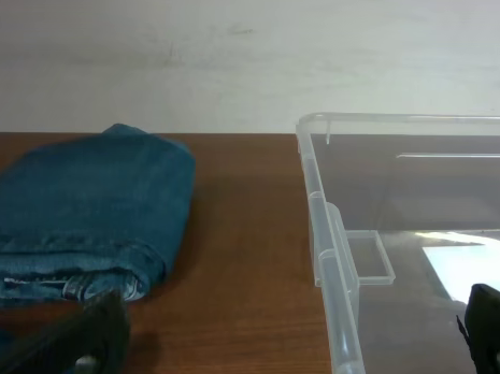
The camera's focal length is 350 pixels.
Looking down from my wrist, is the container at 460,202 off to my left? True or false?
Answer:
False.
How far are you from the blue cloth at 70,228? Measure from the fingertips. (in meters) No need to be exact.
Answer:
0.30
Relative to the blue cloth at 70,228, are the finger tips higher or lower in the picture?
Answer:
Lower.
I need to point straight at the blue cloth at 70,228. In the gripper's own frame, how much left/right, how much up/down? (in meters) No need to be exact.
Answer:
left by 0.20, down by 0.10
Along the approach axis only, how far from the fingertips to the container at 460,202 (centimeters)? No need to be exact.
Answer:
27
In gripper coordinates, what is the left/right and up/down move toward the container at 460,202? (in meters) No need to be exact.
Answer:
right by 0.18, down by 0.12
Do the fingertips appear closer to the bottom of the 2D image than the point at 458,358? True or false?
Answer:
False.
